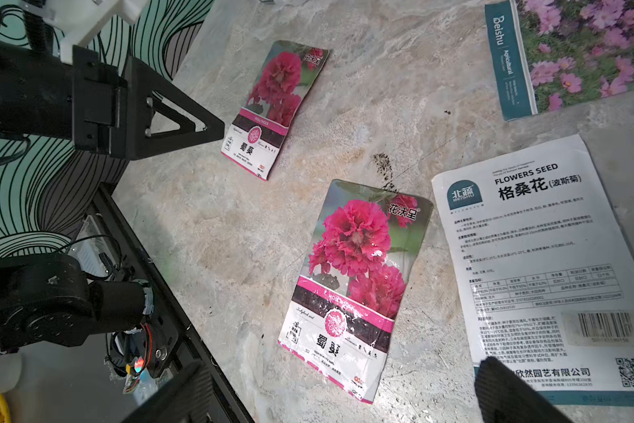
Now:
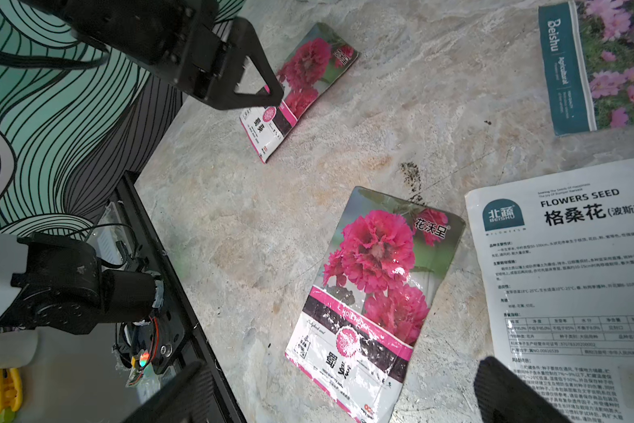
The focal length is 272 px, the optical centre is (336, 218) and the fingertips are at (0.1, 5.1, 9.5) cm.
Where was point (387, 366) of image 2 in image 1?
[372, 339]
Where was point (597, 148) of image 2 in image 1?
[539, 129]
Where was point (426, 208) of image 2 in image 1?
[397, 194]
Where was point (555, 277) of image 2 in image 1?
[509, 244]
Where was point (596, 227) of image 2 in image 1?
[540, 198]
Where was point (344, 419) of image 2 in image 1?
[337, 392]
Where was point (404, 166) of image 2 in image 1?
[376, 158]
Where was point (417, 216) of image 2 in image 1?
[390, 202]
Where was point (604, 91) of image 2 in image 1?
[542, 79]
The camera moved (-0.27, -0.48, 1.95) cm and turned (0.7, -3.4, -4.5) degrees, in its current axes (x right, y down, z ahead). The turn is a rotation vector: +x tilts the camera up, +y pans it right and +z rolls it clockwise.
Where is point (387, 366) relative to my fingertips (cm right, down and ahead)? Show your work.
Same point in image 1: (372, 339)
Lens distortion: small, but non-square pixels can throw off triangulation
Depth ≈ 22.3 cm
Right of the camera ≈ 4.2 cm
Down from the camera ≈ 11.3 cm
Offset = (right, down, depth) − fingertips = (4.2, 11.3, 22.3) − (0.1, 5.1, 9.5) = (4.1, 6.2, 12.8) cm
Between the fingers? no
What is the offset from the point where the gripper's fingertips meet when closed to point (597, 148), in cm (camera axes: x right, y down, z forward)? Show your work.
Same point in image 1: (539, 129)
Lens distortion: small
Without the rotation = (539, 129) rotated by (-0.7, 3.4, 4.5) degrees = (571, 146)
Shift in x = 571 − 597 = -26 px
Pixels from centre = 571 − 336 = 235 px
Depth = (focal length × move right − pixels from centre × move ahead) ÷ shift = (272 × (-0.27) − 235 × 1.95) ÷ (-26) = (-73.44 − 458.25) ÷ (-26) = -531.69 ÷ (-26) = 20.4 cm
Right of the camera ≈ 19.6 cm
Down from the camera ≈ -4.9 cm
Offset = (right, down, depth) − fingertips = (19.6, -4.9, 20.4) − (0.1, 5.1, 9.5) = (19.5, -10.0, 10.9) cm
Between the fingers? no
